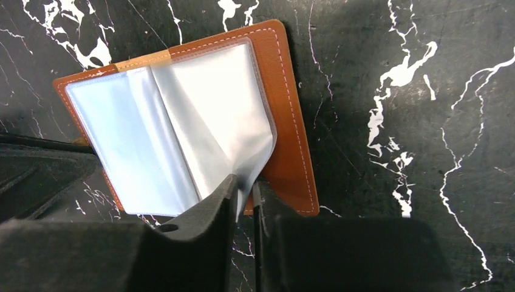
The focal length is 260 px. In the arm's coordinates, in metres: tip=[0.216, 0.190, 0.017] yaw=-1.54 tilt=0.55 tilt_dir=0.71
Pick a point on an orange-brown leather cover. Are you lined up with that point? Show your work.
Orange-brown leather cover: pixel (288, 170)
Going straight down, the gripper lands at: (244, 179)
Error right in the picture ≈ 0.024 m
Error up in the picture ≈ 0.009 m
Picture right, in the arm's axes = (cos(yaw), sin(yaw)) = (cos(-1.54), sin(-1.54)) = (0.031, -1.000)
Picture up, in the arm's axes = (-sin(yaw), cos(yaw)) = (1.000, 0.031)
Move = error right × picture right + error up × picture up = 0.024 × (0.031, -1.000) + 0.009 × (1.000, 0.031) = (0.010, -0.024) m
New position = tip + move = (0.216, 0.190) + (0.010, -0.024) = (0.226, 0.166) m
Length of the move = √(0.010² + (-0.024)²) = 0.026 m
Lined up (within 0.02 m)? 0.026 ≥ 0.02, so no
